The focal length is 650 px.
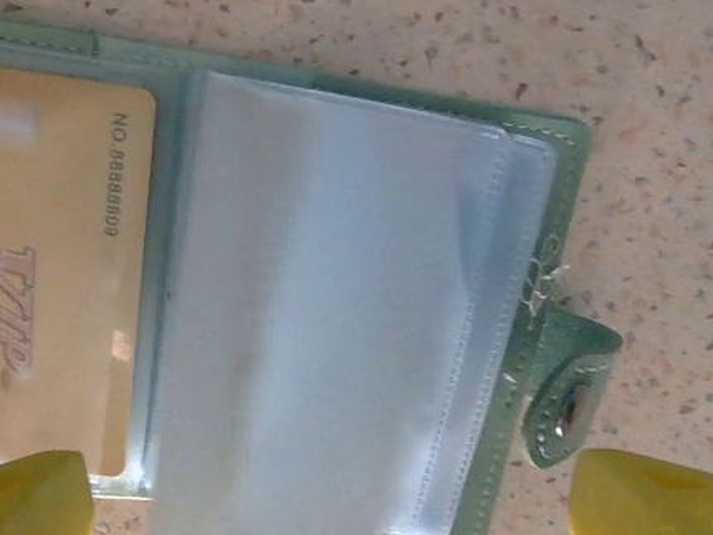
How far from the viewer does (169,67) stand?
0.129 metres

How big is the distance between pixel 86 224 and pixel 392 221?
6.6 centimetres

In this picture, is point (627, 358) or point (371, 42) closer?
point (371, 42)

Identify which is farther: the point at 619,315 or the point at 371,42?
the point at 619,315

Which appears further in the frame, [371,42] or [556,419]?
[556,419]

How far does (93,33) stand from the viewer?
12.6 centimetres

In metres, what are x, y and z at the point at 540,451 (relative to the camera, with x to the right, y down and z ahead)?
(0.043, 0.043, 0.155)

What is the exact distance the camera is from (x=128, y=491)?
0.498 feet

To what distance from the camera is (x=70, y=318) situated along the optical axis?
0.142 meters

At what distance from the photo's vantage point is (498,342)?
0.147 meters

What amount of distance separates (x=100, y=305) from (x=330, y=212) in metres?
0.055

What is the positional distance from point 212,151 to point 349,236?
34mm

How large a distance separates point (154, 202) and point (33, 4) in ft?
0.152

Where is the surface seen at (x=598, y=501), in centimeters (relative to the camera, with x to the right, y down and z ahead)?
(3.2, 3.1, 8.9)

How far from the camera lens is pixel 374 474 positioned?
0.490 feet

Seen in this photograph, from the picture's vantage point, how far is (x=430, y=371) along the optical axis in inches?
5.66

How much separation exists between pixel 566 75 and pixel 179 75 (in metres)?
0.080

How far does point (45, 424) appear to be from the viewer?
5.86 inches

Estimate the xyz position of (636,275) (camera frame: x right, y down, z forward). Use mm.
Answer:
(62, 2, 148)

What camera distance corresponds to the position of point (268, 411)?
144mm
